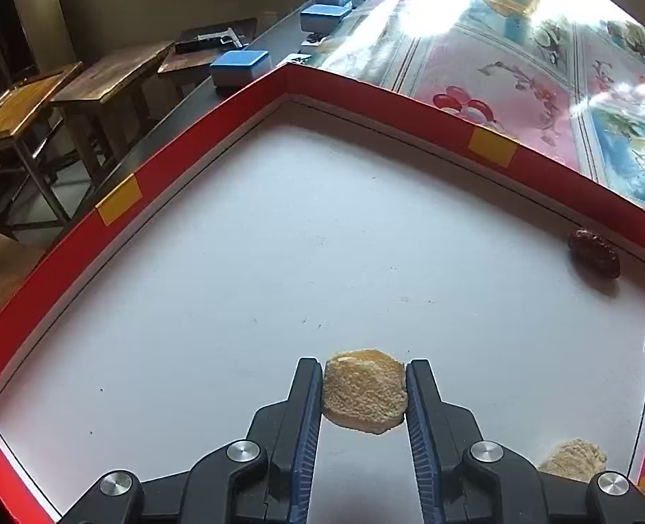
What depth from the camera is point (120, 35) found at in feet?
4.620

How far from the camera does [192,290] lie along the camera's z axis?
0.585 ft

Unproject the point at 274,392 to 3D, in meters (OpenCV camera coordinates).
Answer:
(-0.018, 0.048, 0.150)

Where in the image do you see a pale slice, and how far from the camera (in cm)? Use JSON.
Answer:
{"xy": [364, 392], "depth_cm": 11.4}

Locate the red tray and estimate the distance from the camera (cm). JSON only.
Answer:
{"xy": [477, 149], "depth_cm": 21.0}

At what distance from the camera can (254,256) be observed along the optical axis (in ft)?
0.616

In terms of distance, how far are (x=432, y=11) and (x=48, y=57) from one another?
164.7 cm

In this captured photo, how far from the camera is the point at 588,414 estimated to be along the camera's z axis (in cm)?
13.9

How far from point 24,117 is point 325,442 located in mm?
1278

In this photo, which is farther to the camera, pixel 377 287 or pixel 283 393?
pixel 377 287

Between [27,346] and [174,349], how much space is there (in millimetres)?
78

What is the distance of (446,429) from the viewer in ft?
0.284

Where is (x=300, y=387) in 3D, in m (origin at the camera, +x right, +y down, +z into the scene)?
(-0.006, 0.032, 0.105)

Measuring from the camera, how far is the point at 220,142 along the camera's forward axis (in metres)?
0.226

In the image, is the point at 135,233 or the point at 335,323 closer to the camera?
the point at 335,323

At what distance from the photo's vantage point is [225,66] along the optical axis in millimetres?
298

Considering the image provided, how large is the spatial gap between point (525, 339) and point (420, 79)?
0.197m

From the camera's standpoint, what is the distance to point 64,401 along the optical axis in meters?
0.148

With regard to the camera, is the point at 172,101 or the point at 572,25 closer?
the point at 572,25
